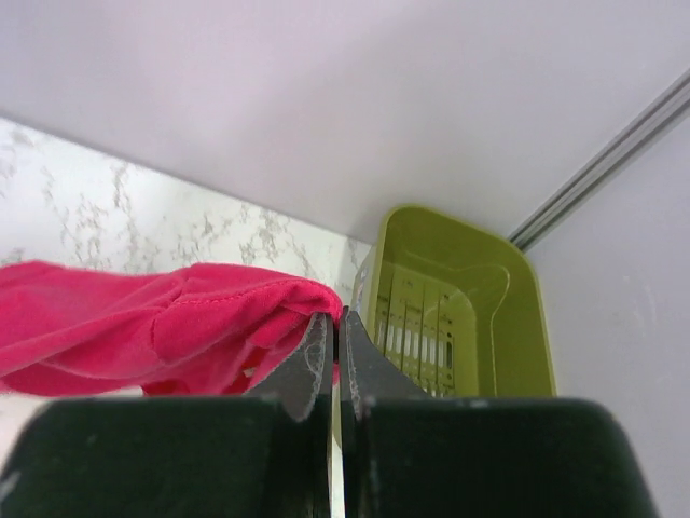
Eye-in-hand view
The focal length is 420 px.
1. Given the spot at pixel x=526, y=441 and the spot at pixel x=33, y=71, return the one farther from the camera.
spot at pixel x=33, y=71
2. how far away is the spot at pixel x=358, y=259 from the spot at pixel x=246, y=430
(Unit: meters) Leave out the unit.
0.753
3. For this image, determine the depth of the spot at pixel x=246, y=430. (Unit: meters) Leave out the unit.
0.033
